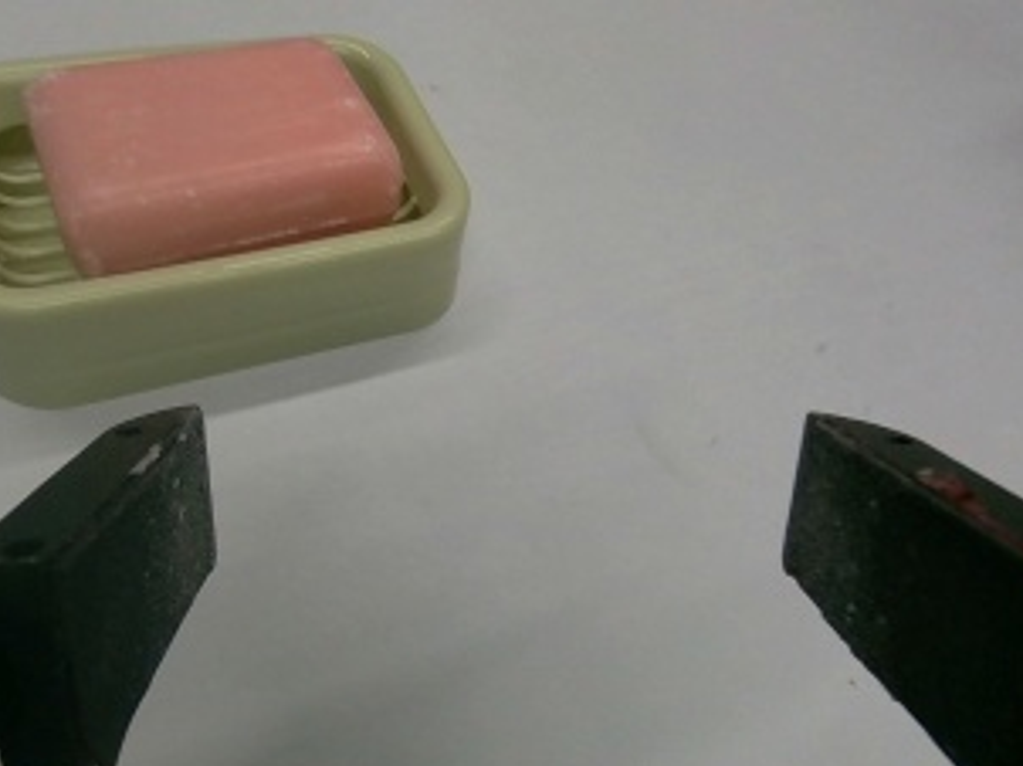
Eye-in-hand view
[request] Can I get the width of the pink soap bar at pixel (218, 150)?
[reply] 73 mm.
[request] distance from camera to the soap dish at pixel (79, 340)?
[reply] 157 mm.
